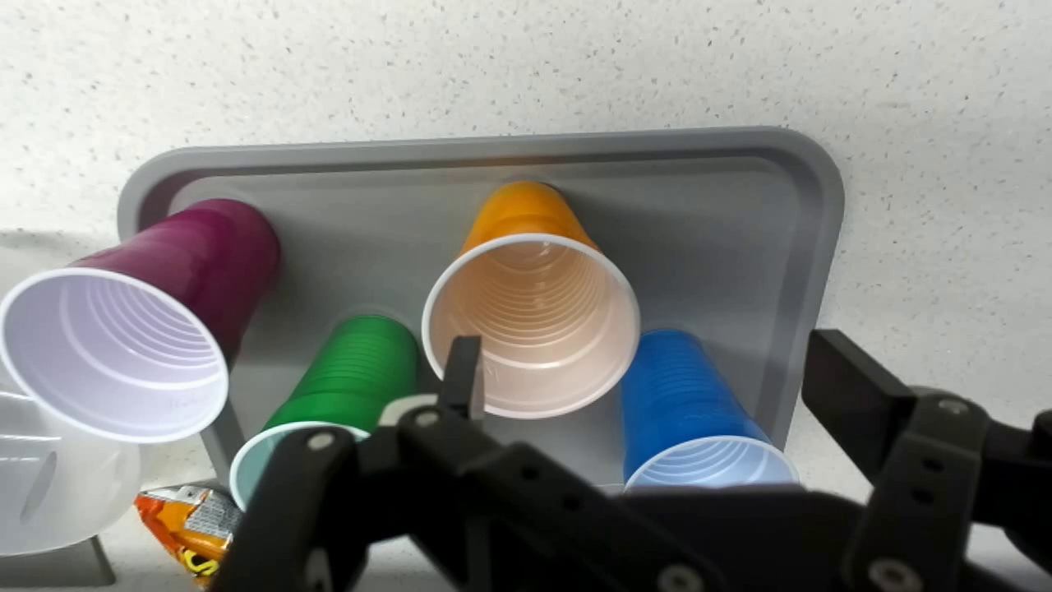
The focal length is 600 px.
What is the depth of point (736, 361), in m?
0.417
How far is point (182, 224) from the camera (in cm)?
30.7
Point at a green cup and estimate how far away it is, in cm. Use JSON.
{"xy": [359, 375], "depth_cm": 32.3}
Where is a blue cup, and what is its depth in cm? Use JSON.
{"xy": [695, 441], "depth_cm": 29.1}
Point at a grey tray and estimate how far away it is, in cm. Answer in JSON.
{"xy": [707, 206], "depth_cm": 35.8}
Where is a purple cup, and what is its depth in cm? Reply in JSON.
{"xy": [122, 323], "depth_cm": 30.3}
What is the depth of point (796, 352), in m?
0.403
